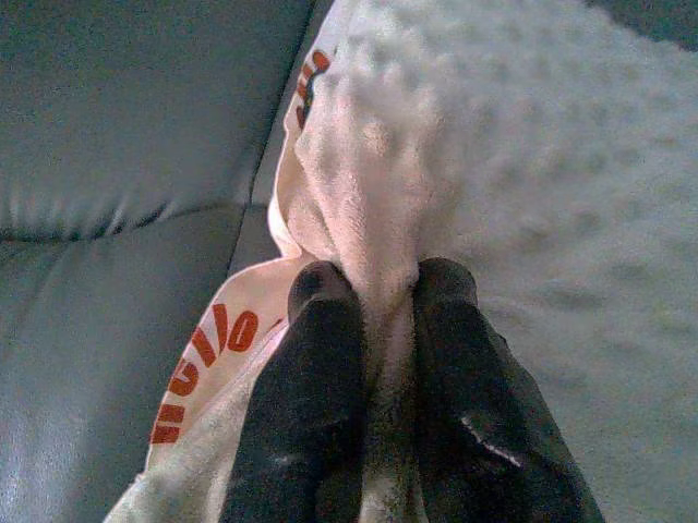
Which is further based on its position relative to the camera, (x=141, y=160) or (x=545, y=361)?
(x=141, y=160)

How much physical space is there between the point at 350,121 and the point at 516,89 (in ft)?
0.185

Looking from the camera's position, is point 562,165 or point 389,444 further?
point 562,165

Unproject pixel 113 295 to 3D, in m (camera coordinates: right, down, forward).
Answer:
(-0.135, 0.020, 0.249)

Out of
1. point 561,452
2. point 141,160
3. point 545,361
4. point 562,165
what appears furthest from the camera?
point 141,160

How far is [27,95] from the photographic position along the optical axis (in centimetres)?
33.3

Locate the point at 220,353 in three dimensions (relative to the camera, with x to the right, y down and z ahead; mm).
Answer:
(-39, 28, 131)

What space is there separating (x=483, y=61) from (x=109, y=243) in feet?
0.797

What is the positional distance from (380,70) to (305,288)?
2.96 inches

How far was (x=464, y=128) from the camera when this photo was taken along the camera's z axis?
0.119 metres

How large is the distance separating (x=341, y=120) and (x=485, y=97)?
0.151ft

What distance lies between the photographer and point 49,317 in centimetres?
24.8

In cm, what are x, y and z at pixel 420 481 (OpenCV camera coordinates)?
(1.1, 3.4, 6.8)

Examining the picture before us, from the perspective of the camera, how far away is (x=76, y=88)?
1.087 feet

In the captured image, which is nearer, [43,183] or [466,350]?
[466,350]

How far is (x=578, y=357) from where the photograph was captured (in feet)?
0.311

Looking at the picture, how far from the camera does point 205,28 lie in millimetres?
350

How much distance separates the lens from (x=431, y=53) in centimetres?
13.1

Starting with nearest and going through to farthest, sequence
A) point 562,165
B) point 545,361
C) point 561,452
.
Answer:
point 561,452 → point 545,361 → point 562,165

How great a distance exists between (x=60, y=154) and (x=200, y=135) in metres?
0.099

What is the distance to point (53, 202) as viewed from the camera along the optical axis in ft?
0.950

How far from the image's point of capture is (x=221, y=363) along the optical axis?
0.129m

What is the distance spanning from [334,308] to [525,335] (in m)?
0.051
